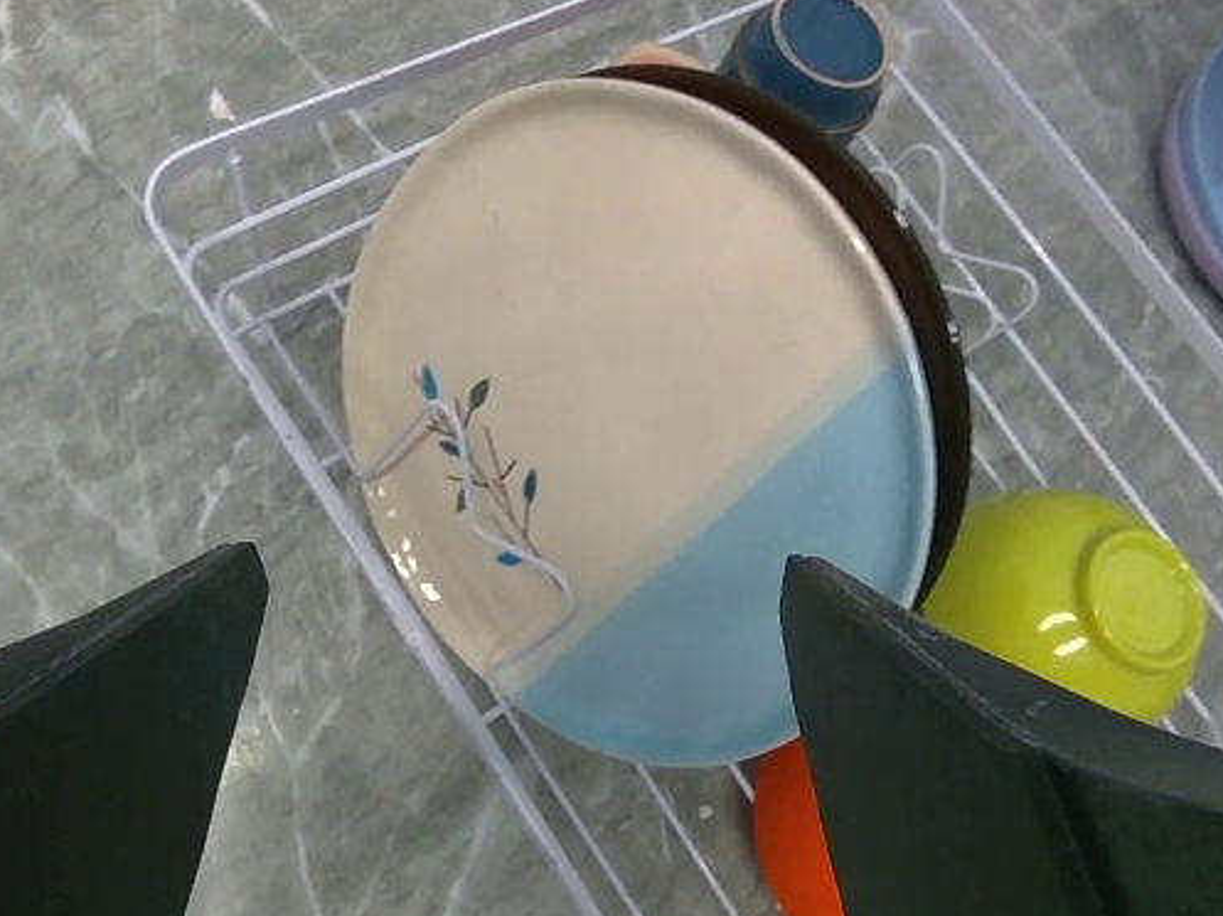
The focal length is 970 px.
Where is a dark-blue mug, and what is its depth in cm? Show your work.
Position in the image: (810, 55)
Edge pixels: (753, 15), (882, 92)
Size in the image = √((882 - 753)² + (92 - 15)²) = 150 px
True size ≈ 5.8 cm
Distance = focal length × true size / size in the image = 970 × 5.8 / 150 = 37.5 cm
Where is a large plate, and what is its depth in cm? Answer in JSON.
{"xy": [636, 432], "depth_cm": 28.3}
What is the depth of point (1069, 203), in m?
0.514
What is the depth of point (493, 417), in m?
0.316
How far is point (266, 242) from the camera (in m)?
0.403
